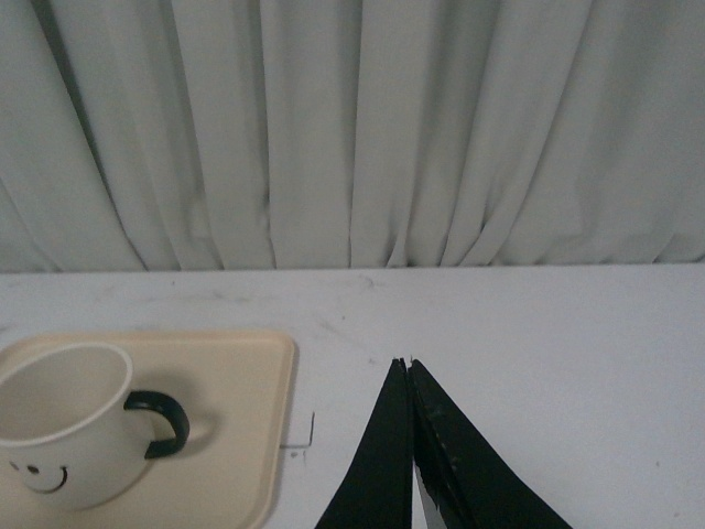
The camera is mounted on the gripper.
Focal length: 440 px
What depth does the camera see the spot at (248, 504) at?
It's about 32 centimeters away.
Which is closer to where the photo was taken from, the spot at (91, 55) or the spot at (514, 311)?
The spot at (91, 55) sits closer.
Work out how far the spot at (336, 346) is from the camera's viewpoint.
The camera is 47 centimeters from the spot at (336, 346).
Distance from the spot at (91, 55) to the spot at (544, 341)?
I'd say 55 centimeters.
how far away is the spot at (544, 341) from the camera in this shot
I'd estimate 48 centimeters.
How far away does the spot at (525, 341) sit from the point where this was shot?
Looks like 48 centimeters.
